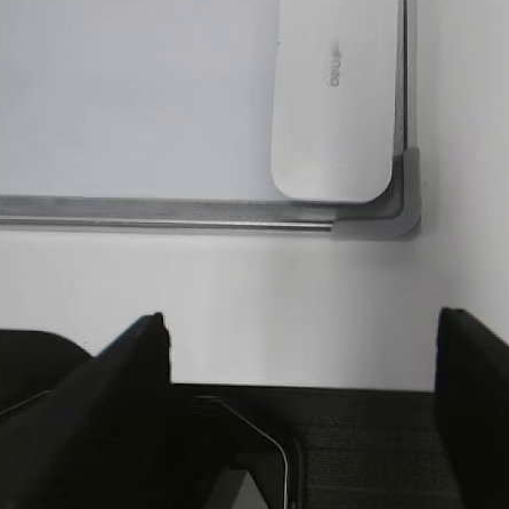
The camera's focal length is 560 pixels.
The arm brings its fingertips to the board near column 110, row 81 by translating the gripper 104 millimetres left, 18 millimetres up and 233 millimetres forward.
